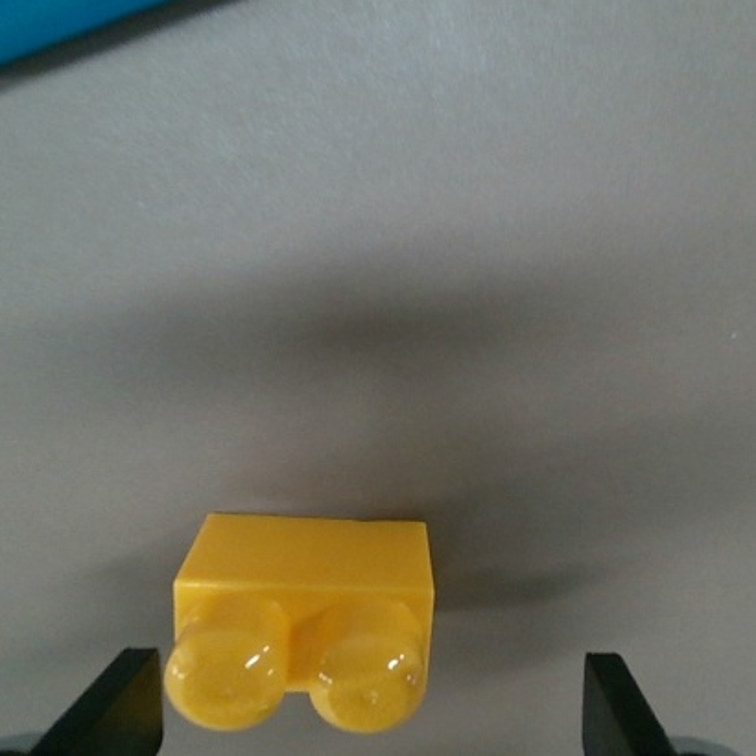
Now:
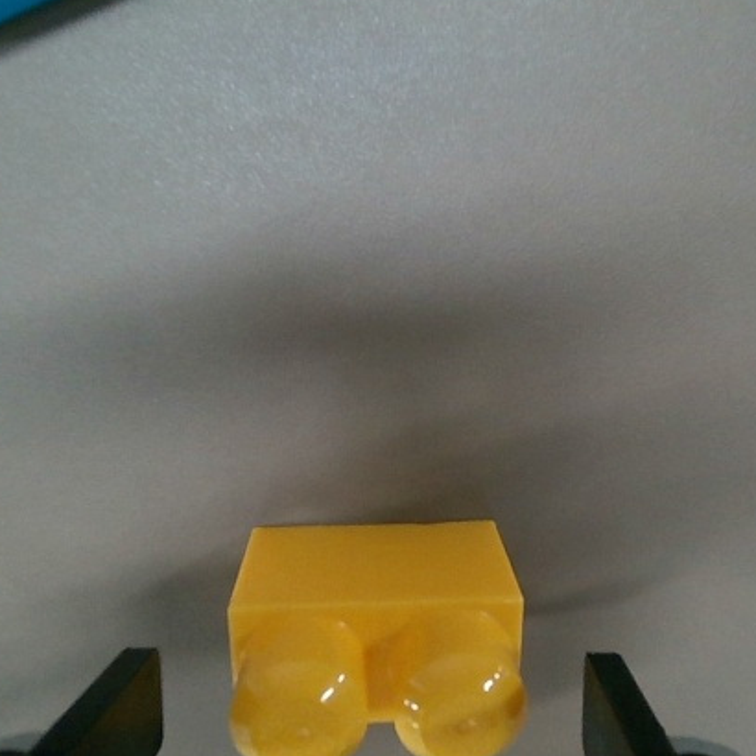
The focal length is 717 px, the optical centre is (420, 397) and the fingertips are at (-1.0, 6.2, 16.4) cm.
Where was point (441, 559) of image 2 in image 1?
[370, 553]
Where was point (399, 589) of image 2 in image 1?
[327, 576]
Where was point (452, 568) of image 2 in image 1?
[378, 561]
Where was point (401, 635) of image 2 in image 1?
[323, 616]
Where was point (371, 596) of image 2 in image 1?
[302, 580]
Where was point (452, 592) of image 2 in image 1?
[374, 582]
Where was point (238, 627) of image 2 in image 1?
[182, 600]
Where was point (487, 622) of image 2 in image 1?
[400, 610]
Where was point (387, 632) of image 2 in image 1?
[313, 613]
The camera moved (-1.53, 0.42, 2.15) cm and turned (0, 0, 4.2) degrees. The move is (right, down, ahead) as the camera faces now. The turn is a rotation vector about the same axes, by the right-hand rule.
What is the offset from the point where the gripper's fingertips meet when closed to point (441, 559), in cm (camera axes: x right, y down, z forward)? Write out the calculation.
Same point in image 1: (370, 553)
Lens distortion: small
Corrected for the turn = (370, 553) rotated by (0, 0, -4.2) degrees = (382, 556)
Shift in x = 382 - 441 = -59 px
Pixels from centre = 382 - 420 = -38 px
Depth = (focal length · move right - pixels from centre · move ahead) / shift = (717 · (-1.53) - (-38) · 2.15) / (-59) = (-1097.01 - (-81.7)) / (-59) = -1015.31 / (-59) = 17.2 cm
Right of the camera = (x - centre x) · depth / focal length = (441 - 420) · 17.2 / 717 = 0.5 cm
Down from the camera = (y - centre y) · depth / focal length = (559 - 397) · 17.2 / 717 = 3.9 cm
Offset = (right, down, depth) - fingertips = (0.5, 3.9, 17.2) - (-1.0, 6.2, 16.4) = (1.5, -2.3, 0.8) cm
Between the fingers? no
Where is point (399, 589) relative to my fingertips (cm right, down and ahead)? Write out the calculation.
Same point in image 1: (327, 576)
Lens distortion: small
Corrected for the turn = (327, 576) rotated by (0, 0, -4.2) degrees = (340, 582)
Shift in x = 340 - 399 = -59 px
Pixels from centre = 340 - 420 = -80 px
Depth = (focal length · move right - pixels from centre · move ahead) / shift = (717 · (-1.53) - (-80) · 2.15) / (-59) = (-1097.01 - (-172)) / (-59) = -925.01 / (-59) = 15.7 cm
Right of the camera = (x - centre x) · depth / focal length = (399 - 420) · 15.7 / 717 = -0.5 cm
Down from the camera = (y - centre y) · depth / focal length = (589 - 397) · 15.7 / 717 = 4.2 cm
Offset = (right, down, depth) - fingertips = (-0.5, 4.2, 15.7) - (-1.0, 6.2, 16.4) = (0.5, -2.0, -0.7) cm
Between the fingers? no
